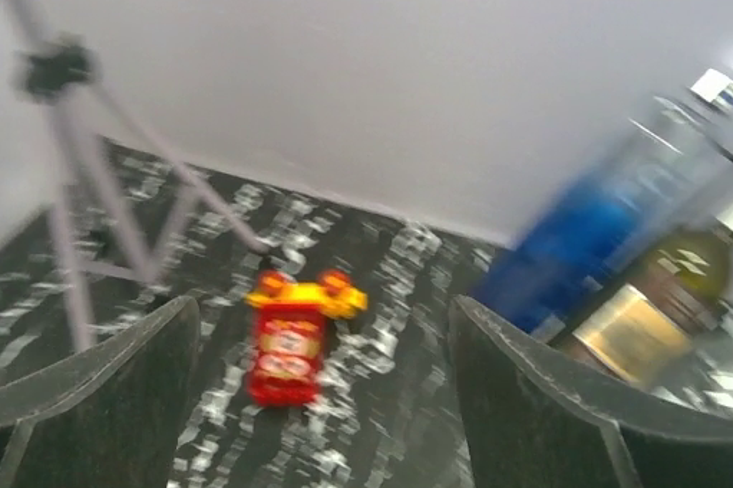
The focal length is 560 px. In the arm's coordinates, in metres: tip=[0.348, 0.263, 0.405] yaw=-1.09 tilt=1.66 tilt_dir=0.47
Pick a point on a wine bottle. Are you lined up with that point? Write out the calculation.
Wine bottle: pixel (640, 323)
Where the gripper would land if lowered straight down: below the image
Error right in the image ≈ 0.222 m
Error up in the image ≈ 0.170 m
Image right, in the arm's axes = (cos(yaw), sin(yaw)) = (cos(-1.09), sin(-1.09)) = (0.462, -0.887)
Image up, in the arm's axes = (-sin(yaw), cos(yaw)) = (0.887, 0.462)
Move = error right × image right + error up × image up = 0.222 × (0.462, -0.887) + 0.170 × (0.887, 0.462) = (0.253, -0.118) m
Goal = tip + move = (0.348, 0.263) + (0.253, -0.118) = (0.601, 0.145) m
Distance to move = √(0.253² + (-0.118)²) = 0.279 m
Lined up (within 0.02 m)? 0.279 ≥ 0.02, so no
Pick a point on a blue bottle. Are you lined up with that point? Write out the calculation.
Blue bottle: pixel (611, 210)
Where the gripper would land if lowered straight down: below the image
Error right in the image ≈ 0.224 m
Error up in the image ≈ 0.262 m
Image right, in the arm's axes = (cos(yaw), sin(yaw)) = (cos(-1.09), sin(-1.09)) = (0.462, -0.887)
Image up, in the arm's axes = (-sin(yaw), cos(yaw)) = (0.887, 0.462)
Move = error right × image right + error up × image up = 0.224 × (0.462, -0.887) + 0.262 × (0.887, 0.462) = (0.336, -0.078) m
Goal = tip + move = (0.348, 0.263) + (0.336, -0.078) = (0.684, 0.185) m
Distance to move = √(0.336² + (-0.078)²) = 0.345 m
Lined up (within 0.02 m)? 0.345 ≥ 0.02, so no
